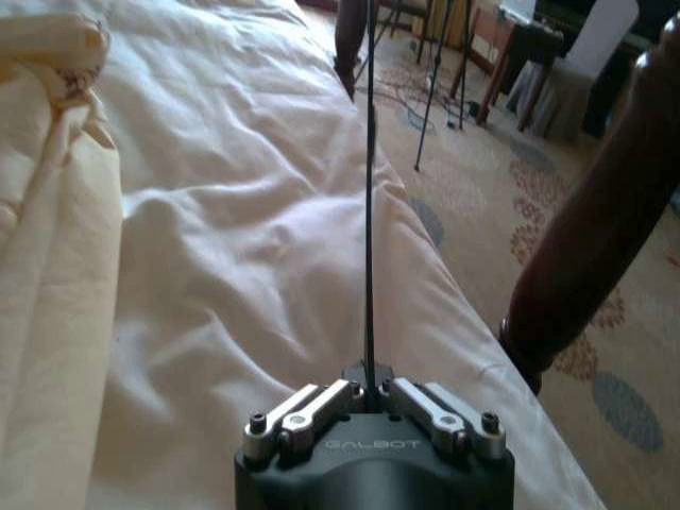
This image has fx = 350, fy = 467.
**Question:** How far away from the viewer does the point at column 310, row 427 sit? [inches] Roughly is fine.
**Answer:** 5 in

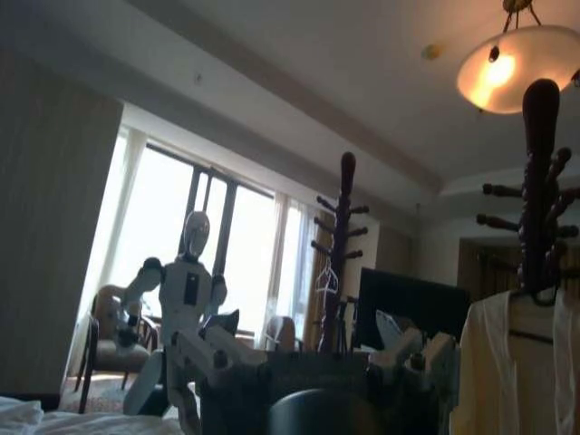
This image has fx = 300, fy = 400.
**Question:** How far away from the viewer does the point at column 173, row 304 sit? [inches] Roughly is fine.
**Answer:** 68 in

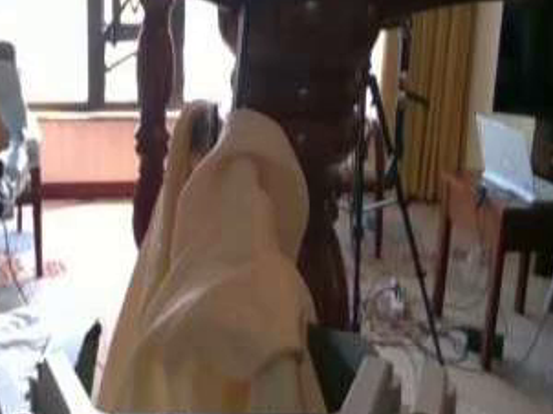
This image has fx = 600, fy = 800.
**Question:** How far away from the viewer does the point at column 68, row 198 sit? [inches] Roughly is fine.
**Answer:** 172 in

